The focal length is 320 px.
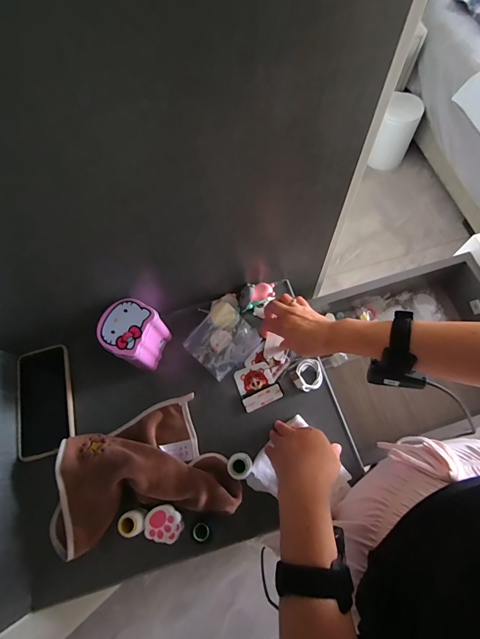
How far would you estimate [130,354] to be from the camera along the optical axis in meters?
0.44

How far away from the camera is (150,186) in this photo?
0.59 m

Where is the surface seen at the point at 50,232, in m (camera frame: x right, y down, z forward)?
(-0.330, -0.152, 0.573)

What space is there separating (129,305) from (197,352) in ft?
0.39

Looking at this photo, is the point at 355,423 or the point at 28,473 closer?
the point at 28,473

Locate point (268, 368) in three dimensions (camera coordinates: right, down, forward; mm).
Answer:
(44, 77, 506)

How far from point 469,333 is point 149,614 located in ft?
3.75

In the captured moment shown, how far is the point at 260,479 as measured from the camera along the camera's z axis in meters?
0.43

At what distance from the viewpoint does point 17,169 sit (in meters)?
0.53

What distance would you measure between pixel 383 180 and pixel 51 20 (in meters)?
1.33

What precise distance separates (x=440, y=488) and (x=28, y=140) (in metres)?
0.73

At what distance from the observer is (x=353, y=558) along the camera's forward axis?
1.126 ft

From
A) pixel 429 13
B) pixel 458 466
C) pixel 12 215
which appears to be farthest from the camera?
pixel 429 13

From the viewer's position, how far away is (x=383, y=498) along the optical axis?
1.136 feet

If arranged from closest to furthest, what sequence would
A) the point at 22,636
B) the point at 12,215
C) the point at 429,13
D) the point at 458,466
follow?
the point at 458,466 → the point at 22,636 → the point at 12,215 → the point at 429,13

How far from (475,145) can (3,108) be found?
1332 millimetres

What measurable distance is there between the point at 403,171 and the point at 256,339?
4.251ft

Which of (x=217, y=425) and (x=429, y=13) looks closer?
(x=217, y=425)

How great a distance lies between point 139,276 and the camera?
2.059ft

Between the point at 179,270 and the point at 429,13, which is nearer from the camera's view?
the point at 179,270

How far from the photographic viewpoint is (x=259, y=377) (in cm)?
50.1

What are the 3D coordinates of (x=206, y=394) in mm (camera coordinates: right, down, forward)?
(-52, 115, 495)

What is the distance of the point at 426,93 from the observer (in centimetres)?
123.0
